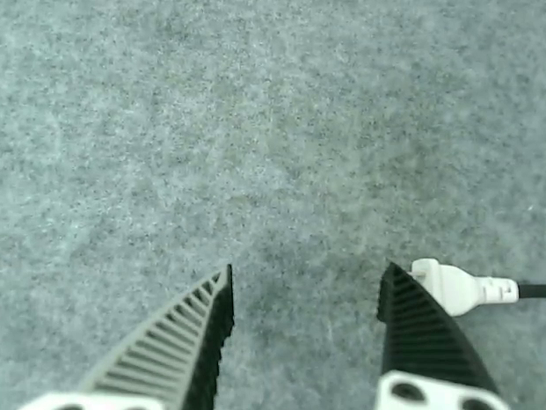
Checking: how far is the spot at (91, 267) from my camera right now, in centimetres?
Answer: 15.7cm.
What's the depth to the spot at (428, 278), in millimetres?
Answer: 150mm, roughly.
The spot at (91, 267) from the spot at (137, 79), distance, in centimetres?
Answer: 8.5cm or so.
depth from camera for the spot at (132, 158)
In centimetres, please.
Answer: Depth: 17.0cm.
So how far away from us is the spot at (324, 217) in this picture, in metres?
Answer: Approximately 0.167m.
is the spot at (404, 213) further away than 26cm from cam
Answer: no
